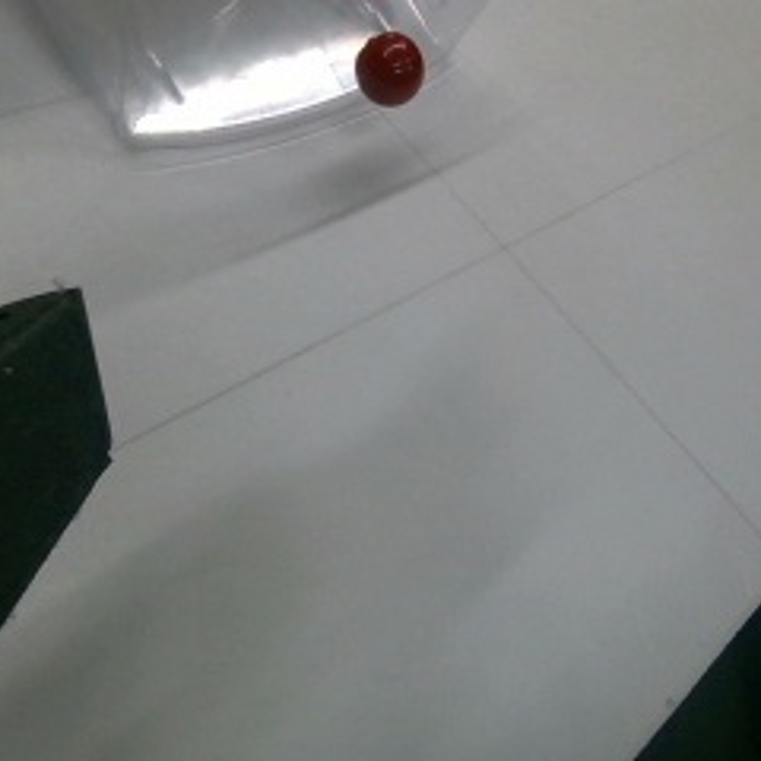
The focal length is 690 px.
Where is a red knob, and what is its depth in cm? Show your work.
Location: (388, 68)
Edge pixels: (356, 69), (423, 69)
Size in pixels = 423 − 356 = 67 px
Real size ≈ 1.6 cm
Depth = focal length × real size ÷ size in pixels = 690 × 1.6 ÷ 67 = 16.5 cm
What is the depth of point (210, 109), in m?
0.189
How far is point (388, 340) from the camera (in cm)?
16.6
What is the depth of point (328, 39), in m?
0.217
